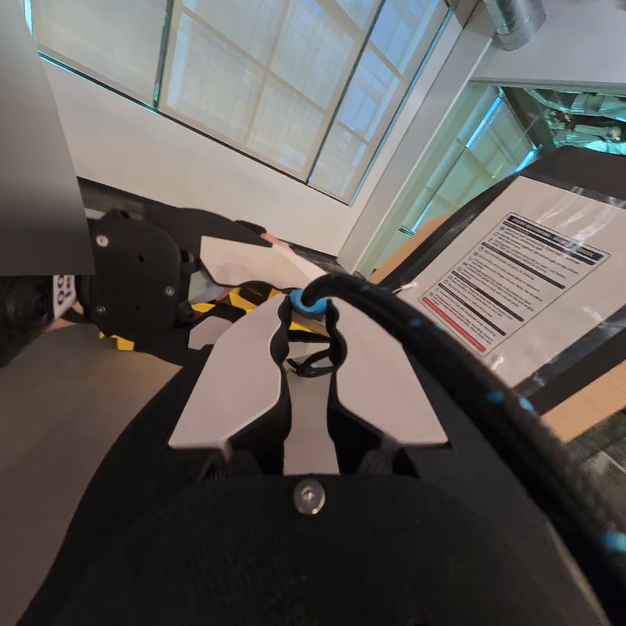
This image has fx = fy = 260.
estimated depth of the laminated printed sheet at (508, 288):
35 cm
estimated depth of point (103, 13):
177 cm
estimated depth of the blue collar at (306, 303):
12 cm
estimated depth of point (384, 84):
281 cm
